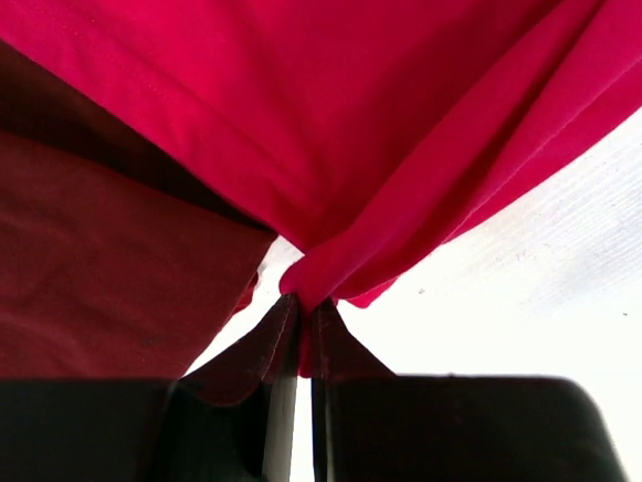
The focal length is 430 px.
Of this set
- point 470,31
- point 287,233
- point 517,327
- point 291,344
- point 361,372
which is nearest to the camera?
point 361,372

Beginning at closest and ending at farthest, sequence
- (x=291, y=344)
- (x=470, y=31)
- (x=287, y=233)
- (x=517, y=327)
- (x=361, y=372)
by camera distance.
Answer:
(x=361, y=372) → (x=291, y=344) → (x=470, y=31) → (x=287, y=233) → (x=517, y=327)

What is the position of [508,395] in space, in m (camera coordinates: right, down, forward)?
(0.015, 0.012, 0.033)

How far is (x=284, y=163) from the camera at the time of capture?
0.530 feet

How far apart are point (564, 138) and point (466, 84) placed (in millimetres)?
38

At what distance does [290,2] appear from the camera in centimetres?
13.3

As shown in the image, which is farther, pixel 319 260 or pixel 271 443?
pixel 319 260

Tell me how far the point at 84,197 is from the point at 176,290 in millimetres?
45

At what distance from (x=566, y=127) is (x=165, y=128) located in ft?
0.45

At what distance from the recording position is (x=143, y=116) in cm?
15.2

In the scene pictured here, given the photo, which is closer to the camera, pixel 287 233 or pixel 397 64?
pixel 397 64

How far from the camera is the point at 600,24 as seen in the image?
0.12m

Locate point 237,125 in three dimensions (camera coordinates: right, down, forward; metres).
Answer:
(-0.030, -0.041, 0.155)

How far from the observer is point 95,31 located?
0.14 meters

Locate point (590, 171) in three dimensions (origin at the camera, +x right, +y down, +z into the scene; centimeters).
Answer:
(9.9, -2.5, 15.7)

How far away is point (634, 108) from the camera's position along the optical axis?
0.14 metres

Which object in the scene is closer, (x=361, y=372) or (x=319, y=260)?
(x=361, y=372)

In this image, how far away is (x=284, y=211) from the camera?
166mm

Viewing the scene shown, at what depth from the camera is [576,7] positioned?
0.404 feet

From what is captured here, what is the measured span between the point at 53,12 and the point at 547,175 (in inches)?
6.83

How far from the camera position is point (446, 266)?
0.19 meters

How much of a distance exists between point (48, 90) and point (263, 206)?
0.08 m

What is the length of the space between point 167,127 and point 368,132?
71 millimetres
